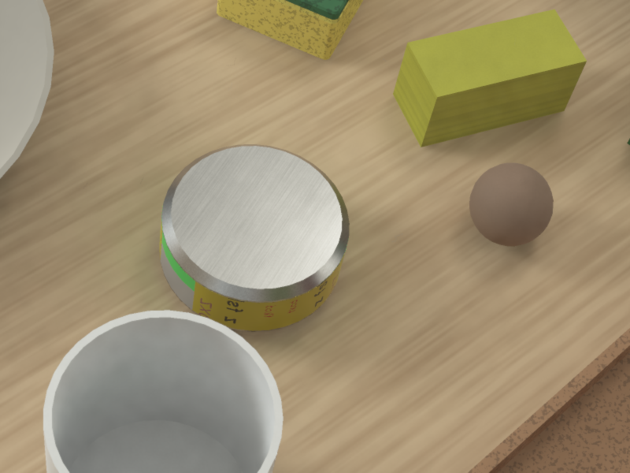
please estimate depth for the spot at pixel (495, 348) Approximately 636 millimetres
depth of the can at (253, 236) Approximately 610 millimetres
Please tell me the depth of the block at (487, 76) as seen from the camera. Approximately 672 millimetres
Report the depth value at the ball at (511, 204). Approximately 638 millimetres
